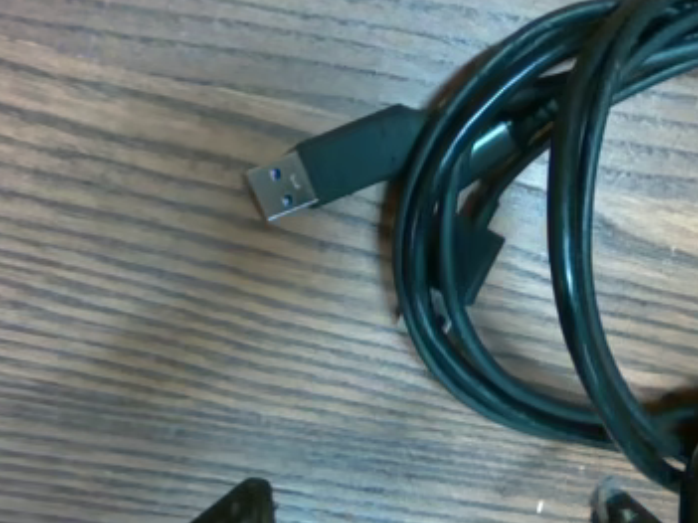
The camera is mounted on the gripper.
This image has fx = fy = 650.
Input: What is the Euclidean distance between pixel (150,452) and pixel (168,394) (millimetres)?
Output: 14 mm
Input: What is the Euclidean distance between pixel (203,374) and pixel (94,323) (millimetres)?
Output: 26 mm
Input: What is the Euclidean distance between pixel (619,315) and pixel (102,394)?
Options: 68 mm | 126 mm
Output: 126 mm
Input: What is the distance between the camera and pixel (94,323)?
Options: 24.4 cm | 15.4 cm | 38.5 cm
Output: 15.4 cm
